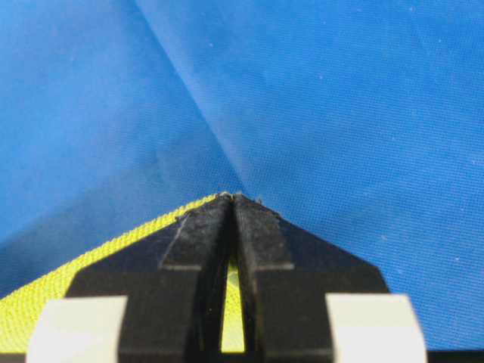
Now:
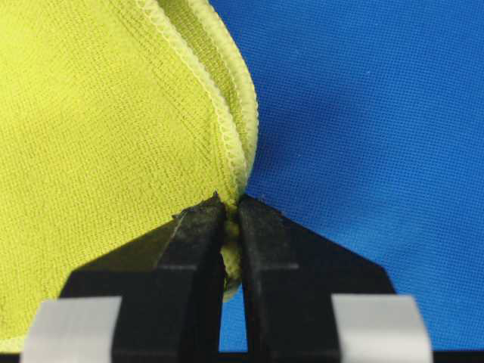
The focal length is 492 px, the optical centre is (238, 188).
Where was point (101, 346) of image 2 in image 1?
on the gripper
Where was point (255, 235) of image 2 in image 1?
on the gripper
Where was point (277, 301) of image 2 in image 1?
on the gripper
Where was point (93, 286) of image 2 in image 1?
on the gripper
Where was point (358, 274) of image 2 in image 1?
on the gripper
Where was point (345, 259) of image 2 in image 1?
on the gripper
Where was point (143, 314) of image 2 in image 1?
on the gripper
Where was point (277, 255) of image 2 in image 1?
on the gripper
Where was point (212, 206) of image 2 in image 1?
on the gripper
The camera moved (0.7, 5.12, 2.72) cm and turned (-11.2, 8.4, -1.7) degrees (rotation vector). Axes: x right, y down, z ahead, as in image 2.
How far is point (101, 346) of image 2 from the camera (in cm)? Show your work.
Same point in image 1: it moves with the camera, so can't triangulate
Estimated depth ≈ 7.6 cm
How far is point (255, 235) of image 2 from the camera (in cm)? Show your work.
Same point in image 1: it moves with the camera, so can't triangulate
Estimated depth ≈ 10.9 cm
